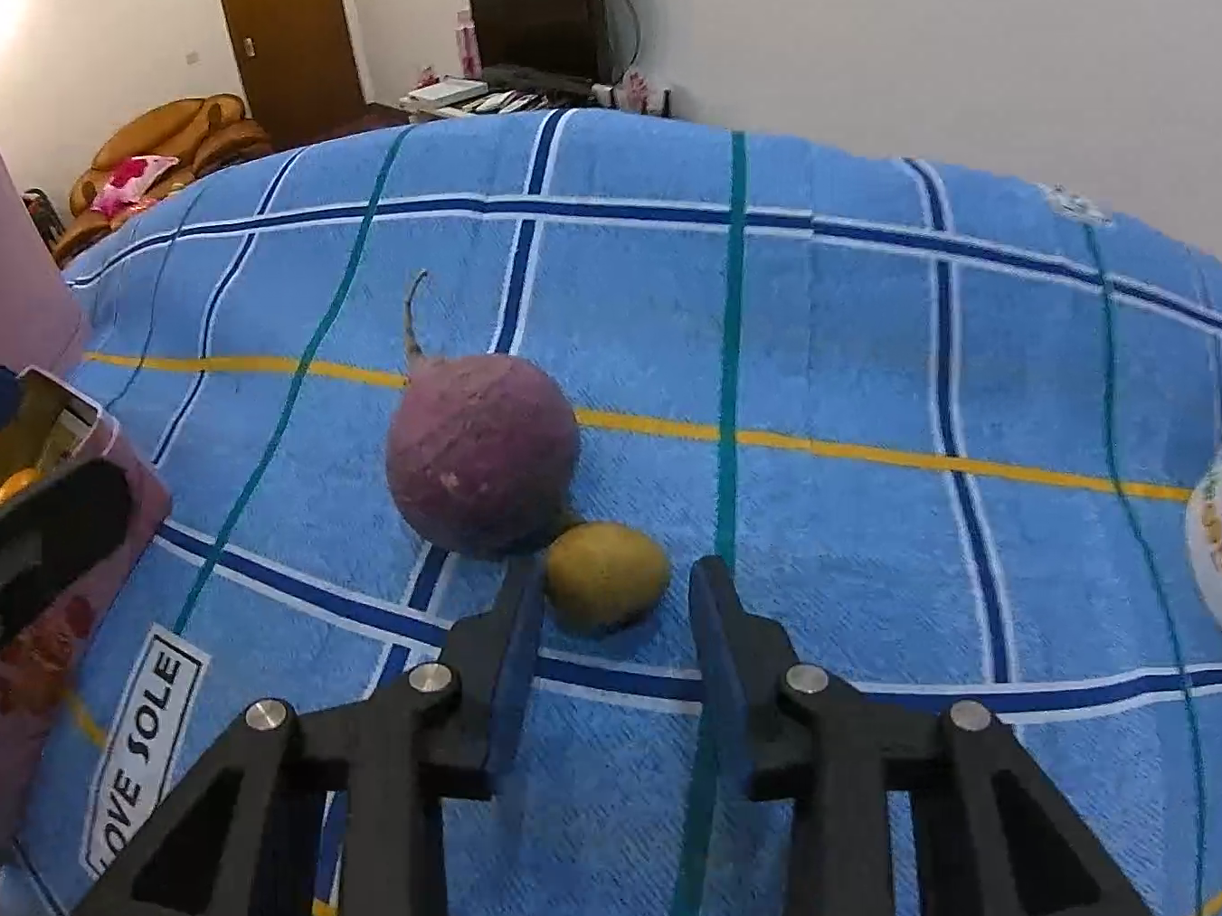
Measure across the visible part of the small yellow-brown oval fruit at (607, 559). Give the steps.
Physical span: about 2.4 cm
Edge pixels: (607, 523), (607, 628)
Apparent span = 628 - 523 = 105 px
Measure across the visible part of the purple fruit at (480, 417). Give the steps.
Physical span: about 4.4 cm
Edge pixels: (398, 406), (578, 432)
Apparent span = sqrt((578 - 398)^2 + (432 - 406)^2) = 182 px
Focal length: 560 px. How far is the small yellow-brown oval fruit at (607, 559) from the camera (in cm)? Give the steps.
Depth = focal length * physical span / apparent span = 560 * 2.4 / 105 = 12.8 cm
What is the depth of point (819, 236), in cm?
17.4
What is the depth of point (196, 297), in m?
0.217
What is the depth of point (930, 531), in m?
0.138
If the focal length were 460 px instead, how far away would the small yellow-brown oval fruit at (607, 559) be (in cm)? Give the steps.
Depth = focal length * physical span / apparent span = 460 * 2.4 / 105 = 10.5 cm
